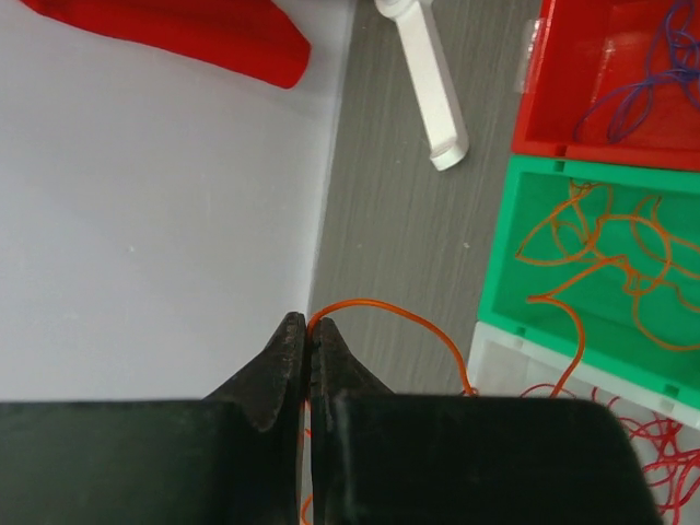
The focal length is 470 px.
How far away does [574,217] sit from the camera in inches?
14.43

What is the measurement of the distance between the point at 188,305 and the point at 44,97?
260mm

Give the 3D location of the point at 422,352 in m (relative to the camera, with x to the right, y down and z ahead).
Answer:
(0.075, 0.094, 0.502)

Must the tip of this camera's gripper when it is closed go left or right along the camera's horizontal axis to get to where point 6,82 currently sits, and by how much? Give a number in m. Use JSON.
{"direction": "left", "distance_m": 0.274}

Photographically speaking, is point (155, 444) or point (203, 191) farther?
point (203, 191)

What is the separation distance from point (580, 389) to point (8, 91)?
0.525m

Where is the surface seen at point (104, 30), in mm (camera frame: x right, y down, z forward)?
(-214, -203, 394)

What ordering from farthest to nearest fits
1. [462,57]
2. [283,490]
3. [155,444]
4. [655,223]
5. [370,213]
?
[370,213]
[462,57]
[655,223]
[283,490]
[155,444]

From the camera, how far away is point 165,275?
515mm

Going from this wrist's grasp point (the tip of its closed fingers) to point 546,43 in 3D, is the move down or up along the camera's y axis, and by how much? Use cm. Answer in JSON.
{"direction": "up", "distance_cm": 15.6}

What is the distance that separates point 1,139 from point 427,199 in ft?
1.286

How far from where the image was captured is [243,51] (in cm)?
45.4

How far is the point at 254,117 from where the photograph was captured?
1.731 ft

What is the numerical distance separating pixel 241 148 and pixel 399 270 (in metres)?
0.224

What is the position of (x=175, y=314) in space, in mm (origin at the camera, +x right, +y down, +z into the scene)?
(-204, 61, 537)

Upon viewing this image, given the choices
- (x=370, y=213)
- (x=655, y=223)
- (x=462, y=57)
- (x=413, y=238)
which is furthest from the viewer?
(x=370, y=213)

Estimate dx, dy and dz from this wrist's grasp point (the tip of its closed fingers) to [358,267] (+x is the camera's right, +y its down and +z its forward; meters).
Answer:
(0.023, -0.013, 0.418)

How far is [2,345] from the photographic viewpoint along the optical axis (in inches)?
16.85

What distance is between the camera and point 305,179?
0.598 meters

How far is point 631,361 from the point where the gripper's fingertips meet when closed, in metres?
0.235

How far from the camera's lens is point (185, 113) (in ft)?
1.563

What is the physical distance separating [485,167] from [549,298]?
0.129 metres

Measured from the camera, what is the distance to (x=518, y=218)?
339 mm

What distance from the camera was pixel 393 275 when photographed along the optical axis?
525mm

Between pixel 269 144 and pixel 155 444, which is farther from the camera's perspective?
pixel 269 144

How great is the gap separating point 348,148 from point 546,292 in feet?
0.939

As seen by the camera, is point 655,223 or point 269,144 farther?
point 269,144
